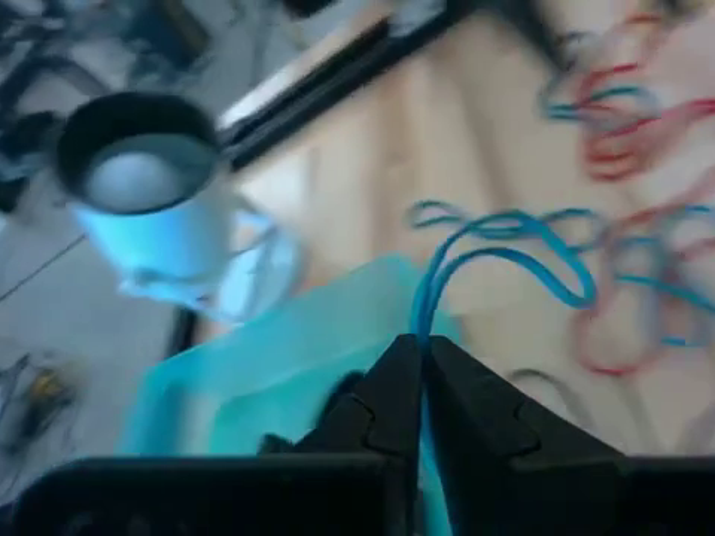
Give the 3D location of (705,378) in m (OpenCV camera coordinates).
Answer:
(0.156, 0.050, 0.207)

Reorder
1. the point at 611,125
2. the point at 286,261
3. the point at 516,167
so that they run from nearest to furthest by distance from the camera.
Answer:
the point at 611,125 → the point at 516,167 → the point at 286,261

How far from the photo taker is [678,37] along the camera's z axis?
305 mm

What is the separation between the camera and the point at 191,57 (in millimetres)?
4118

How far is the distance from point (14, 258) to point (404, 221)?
17.159 ft

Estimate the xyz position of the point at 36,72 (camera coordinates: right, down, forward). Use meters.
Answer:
(-2.443, -1.492, 3.771)

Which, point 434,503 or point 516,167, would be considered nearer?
point 434,503

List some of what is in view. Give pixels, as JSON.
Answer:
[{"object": "blue band", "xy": [510, 253]}]

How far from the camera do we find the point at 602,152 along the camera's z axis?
0.980 feet

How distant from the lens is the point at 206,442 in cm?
39.7

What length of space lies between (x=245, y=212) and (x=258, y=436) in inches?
8.29

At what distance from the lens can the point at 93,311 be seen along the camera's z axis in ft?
9.678

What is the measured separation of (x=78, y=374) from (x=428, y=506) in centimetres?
290.2

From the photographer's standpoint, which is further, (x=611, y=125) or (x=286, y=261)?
(x=286, y=261)

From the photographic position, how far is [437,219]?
1.184 ft

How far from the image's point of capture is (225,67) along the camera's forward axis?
371.7 centimetres

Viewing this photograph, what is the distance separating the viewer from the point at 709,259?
0.229 meters

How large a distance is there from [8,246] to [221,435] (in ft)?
18.342
